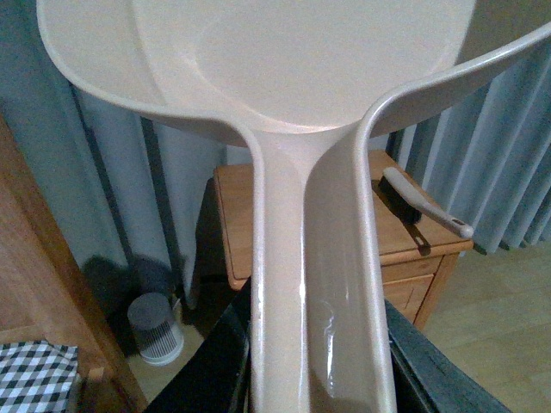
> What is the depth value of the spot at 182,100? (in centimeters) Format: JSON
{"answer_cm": 17.7}
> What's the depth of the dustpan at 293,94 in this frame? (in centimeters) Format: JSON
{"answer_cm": 16.9}
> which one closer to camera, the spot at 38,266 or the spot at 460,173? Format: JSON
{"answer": "spot at 38,266"}
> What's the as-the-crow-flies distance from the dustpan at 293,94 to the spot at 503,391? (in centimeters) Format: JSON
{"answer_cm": 111.1}
